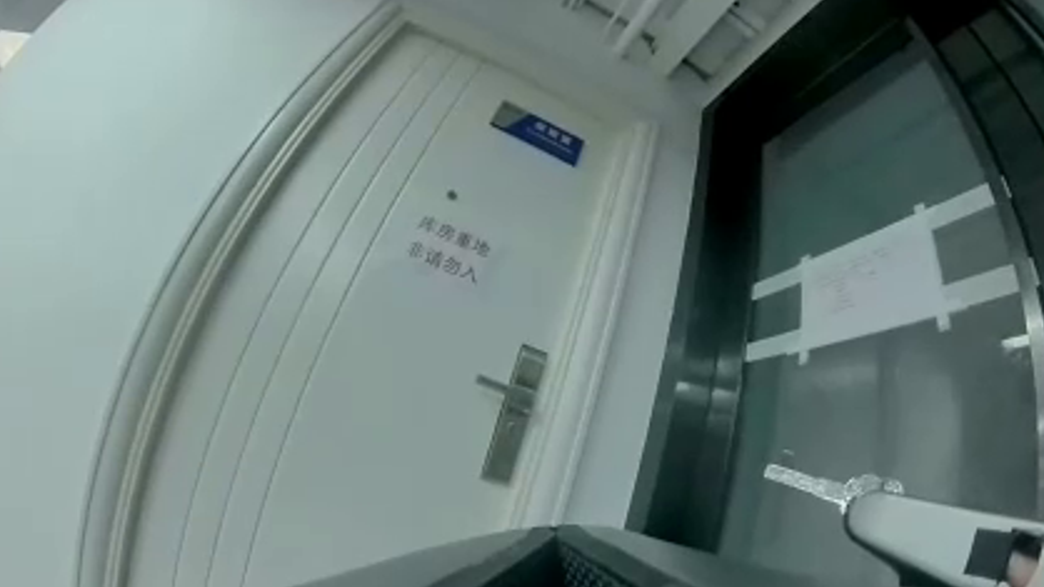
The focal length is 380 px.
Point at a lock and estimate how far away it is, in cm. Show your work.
Position in the image: (515, 413)
Edges: (482, 475), (518, 350)
Span in the image = √((518 − 482)² + (475 − 350)²) = 130 px
True span ≈ 31.1 cm
Depth = focal length × true span / span in the image = 380 × 31.1 / 130 = 90.9 cm
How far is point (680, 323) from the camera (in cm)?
103.5
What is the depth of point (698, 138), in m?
1.317
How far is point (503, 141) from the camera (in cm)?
103.1
